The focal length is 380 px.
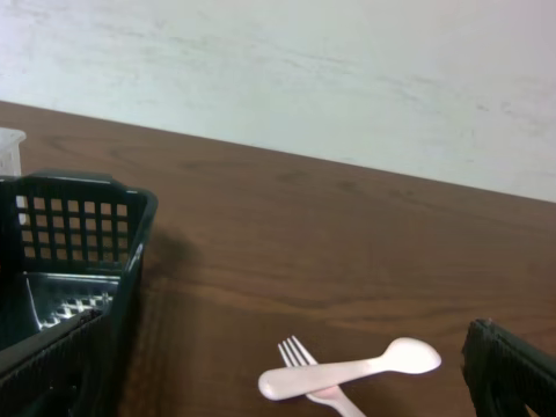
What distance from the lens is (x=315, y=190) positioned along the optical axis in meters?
0.524

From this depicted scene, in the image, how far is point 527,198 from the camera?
0.624 meters

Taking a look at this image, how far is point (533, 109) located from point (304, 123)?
1.138 ft

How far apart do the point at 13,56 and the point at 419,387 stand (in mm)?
678

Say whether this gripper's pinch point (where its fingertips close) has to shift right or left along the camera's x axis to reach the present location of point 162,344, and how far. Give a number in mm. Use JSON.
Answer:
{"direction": "left", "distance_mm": 87}

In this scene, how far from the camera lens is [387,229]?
466mm

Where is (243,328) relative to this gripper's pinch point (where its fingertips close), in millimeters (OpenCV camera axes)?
(-29, 63, 210)

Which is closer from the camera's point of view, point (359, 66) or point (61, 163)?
point (61, 163)

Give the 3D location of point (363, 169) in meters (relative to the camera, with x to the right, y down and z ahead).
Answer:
(0.139, -0.063, 0.608)

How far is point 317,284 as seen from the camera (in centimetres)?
36.4

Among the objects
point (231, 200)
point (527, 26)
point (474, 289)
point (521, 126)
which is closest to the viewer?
point (474, 289)

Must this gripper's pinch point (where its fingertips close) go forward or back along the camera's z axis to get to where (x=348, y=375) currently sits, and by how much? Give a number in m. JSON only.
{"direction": "forward", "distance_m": 0.186}

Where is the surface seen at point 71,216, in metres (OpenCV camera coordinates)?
(-0.166, 0.006, 0.304)

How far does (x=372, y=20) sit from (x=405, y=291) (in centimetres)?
36.2

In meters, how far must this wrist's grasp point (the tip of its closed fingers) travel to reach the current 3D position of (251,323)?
0.226

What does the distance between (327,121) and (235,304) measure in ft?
1.165

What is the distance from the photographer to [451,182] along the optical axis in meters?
0.624

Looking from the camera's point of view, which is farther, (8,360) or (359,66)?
(359,66)

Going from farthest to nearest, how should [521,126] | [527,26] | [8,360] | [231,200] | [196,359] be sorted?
[521,126] → [527,26] → [231,200] → [196,359] → [8,360]

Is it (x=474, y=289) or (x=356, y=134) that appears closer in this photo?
(x=474, y=289)

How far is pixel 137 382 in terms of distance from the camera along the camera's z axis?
253 millimetres

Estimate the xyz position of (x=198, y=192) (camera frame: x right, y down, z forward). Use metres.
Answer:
(-0.098, -0.019, 0.469)

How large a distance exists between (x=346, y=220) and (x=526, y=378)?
1.316 ft

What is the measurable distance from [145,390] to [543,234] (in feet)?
1.806

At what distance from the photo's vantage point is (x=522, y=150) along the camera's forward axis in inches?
23.16

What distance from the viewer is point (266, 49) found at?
1.742ft

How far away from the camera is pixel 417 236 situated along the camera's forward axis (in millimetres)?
464
